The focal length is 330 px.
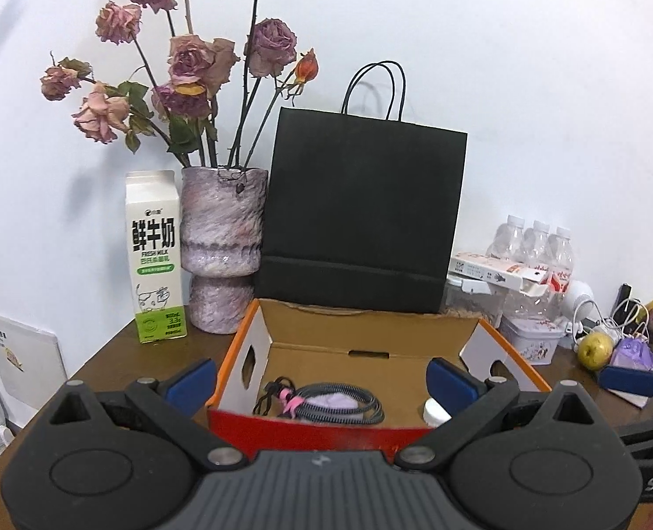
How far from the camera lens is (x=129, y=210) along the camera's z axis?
350 millimetres

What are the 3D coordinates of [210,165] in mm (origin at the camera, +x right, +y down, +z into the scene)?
(-154, -135, 406)

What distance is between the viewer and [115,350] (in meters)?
0.369

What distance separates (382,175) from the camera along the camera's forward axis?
405 millimetres

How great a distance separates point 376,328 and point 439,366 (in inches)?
12.60

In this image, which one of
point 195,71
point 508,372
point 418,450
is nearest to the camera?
point 418,450

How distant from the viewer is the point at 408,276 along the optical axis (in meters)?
0.432

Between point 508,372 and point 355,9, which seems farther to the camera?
point 355,9

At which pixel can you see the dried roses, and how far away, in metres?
(183, 75), 0.279 metres

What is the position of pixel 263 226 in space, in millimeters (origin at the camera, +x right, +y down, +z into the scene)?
(-88, -54, 451)

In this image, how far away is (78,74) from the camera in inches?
11.73

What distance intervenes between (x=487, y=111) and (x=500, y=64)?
107 millimetres

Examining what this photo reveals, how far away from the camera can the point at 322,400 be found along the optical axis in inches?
10.80

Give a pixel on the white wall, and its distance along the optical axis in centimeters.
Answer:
(544,97), 46.1 centimeters

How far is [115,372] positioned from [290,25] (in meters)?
0.581

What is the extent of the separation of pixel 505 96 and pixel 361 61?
0.263 meters

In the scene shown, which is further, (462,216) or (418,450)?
(462,216)

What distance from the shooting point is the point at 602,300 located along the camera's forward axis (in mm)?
565

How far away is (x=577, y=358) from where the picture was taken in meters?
0.468
